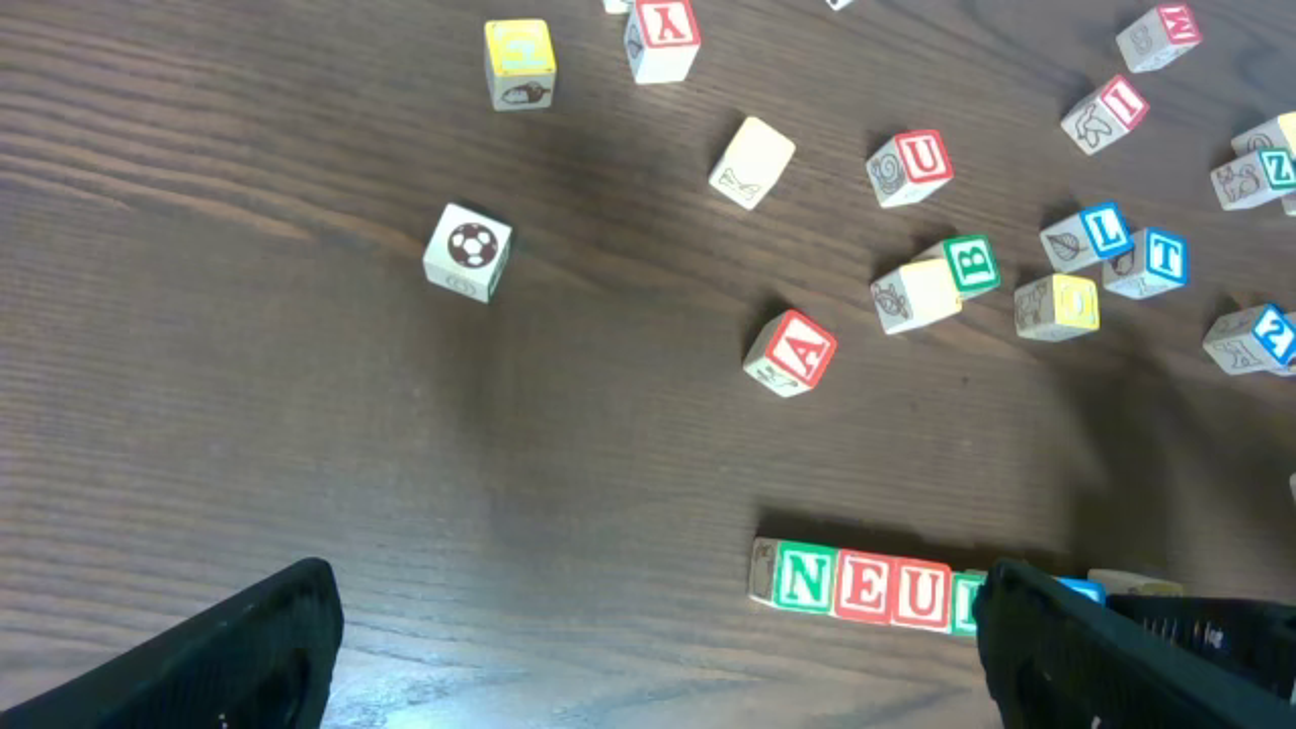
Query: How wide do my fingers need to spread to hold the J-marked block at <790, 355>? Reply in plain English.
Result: A gripper closing on the J-marked block at <790, 355> needs an opening of about 0.04 m.
